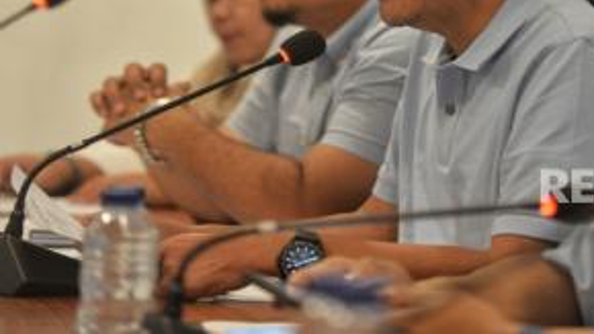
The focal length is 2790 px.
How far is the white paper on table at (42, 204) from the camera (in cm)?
404.7
